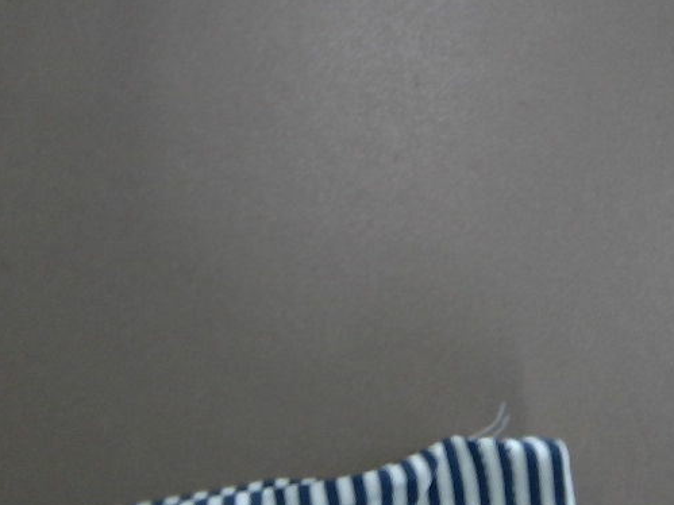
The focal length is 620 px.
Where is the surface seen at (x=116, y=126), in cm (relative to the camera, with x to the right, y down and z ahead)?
(-5.8, -3.3, 16.3)

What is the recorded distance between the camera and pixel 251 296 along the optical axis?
16.3 cm

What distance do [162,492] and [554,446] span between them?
0.316 feet

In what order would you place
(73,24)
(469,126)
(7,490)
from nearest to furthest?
(7,490)
(73,24)
(469,126)

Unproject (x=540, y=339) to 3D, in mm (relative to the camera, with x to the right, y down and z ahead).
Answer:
(58, 25, 178)

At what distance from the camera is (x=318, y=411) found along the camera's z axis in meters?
0.162

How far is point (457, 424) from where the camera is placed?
6.66 inches

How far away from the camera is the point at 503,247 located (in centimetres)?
18.0

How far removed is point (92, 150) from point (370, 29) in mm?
86

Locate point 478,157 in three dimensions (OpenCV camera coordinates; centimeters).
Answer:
(4.2, -2.8, 18.4)

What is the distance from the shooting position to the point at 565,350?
0.588 ft

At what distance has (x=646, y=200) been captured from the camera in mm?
193

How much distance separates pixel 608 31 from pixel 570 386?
0.377 feet

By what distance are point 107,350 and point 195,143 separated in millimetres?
57

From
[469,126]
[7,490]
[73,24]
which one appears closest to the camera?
[7,490]

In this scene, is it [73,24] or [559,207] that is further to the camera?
[559,207]

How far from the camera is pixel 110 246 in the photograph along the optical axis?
0.517ft

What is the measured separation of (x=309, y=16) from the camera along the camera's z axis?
17.9 centimetres

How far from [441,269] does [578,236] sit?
0.149ft

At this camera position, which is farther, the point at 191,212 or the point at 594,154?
the point at 594,154

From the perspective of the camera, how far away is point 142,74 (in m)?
0.166

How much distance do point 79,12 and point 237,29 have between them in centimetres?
4.2

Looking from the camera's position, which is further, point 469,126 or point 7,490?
point 469,126
